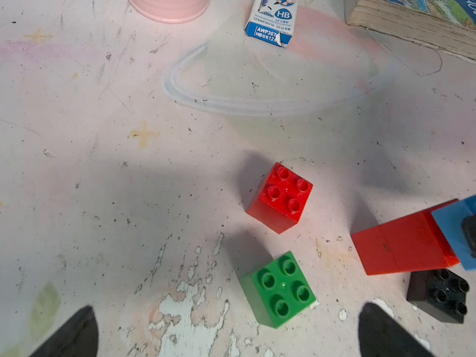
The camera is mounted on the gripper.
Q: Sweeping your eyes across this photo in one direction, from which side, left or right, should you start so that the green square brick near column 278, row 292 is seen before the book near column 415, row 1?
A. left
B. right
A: A
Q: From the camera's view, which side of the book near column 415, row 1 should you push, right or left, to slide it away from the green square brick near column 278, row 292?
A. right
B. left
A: B
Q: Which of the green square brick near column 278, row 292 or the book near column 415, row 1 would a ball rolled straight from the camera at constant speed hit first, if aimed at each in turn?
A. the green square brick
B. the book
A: A
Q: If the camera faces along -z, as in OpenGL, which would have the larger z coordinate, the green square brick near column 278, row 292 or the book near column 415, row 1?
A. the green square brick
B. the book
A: A
